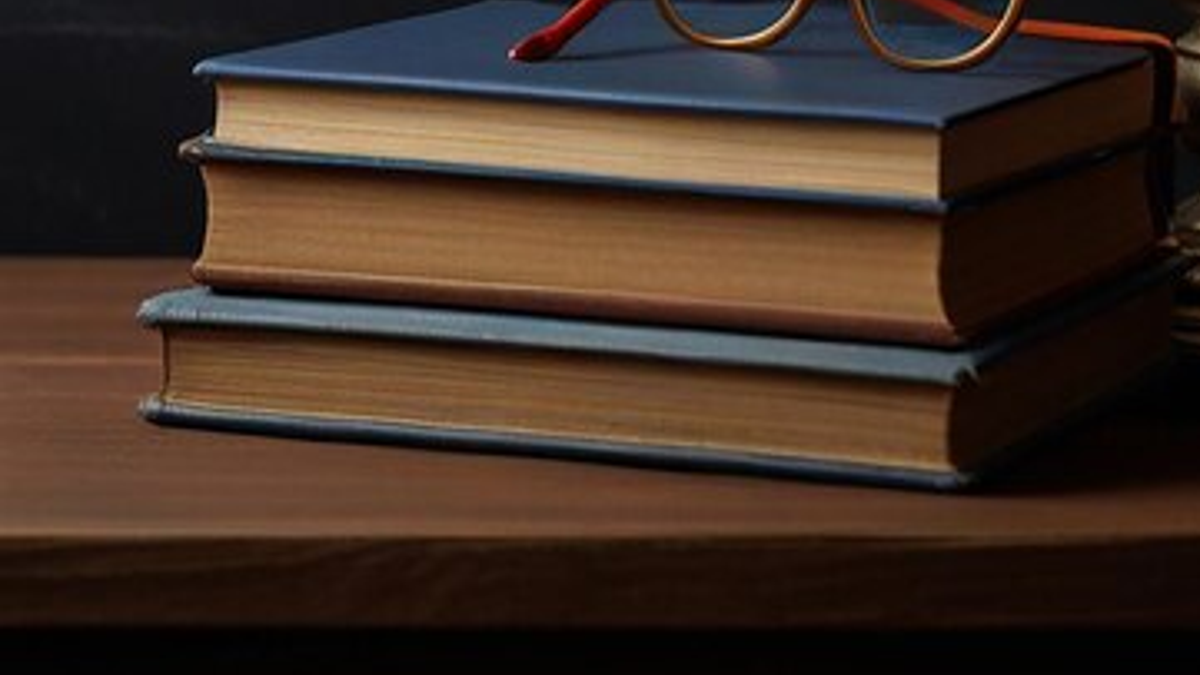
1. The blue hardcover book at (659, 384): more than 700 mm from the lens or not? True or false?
True
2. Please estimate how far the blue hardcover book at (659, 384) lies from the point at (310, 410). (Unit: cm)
11.1 cm
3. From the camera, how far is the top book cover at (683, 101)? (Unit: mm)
1308 mm
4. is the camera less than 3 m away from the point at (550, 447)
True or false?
True
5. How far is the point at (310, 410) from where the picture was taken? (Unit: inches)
53.0 in
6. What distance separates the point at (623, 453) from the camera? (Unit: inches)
51.6 in
